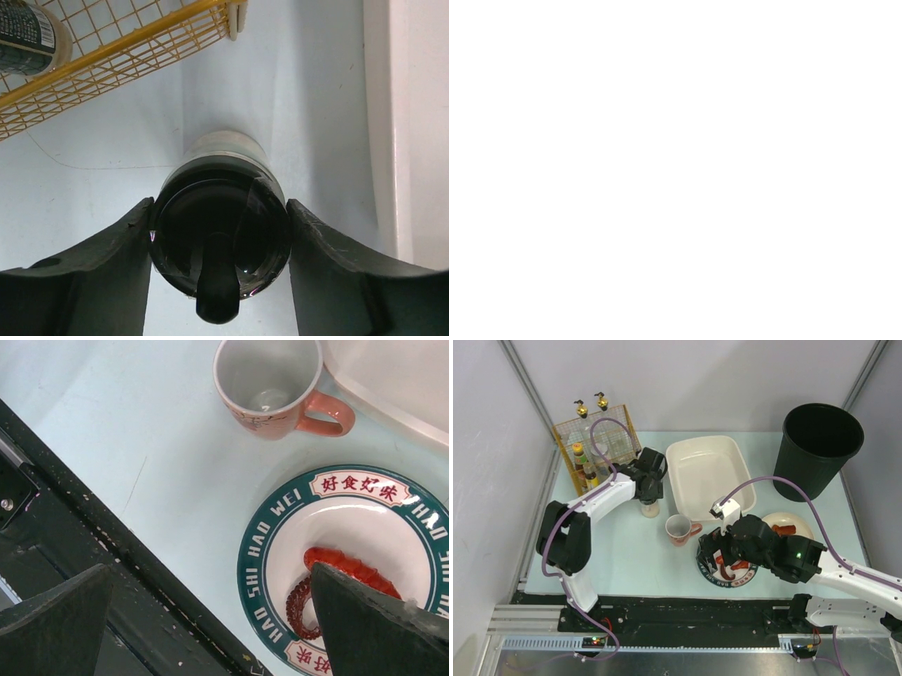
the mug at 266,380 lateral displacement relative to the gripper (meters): 0.05 to the right
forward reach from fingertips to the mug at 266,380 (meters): 0.24
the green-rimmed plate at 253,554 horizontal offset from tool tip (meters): 0.04 to the right
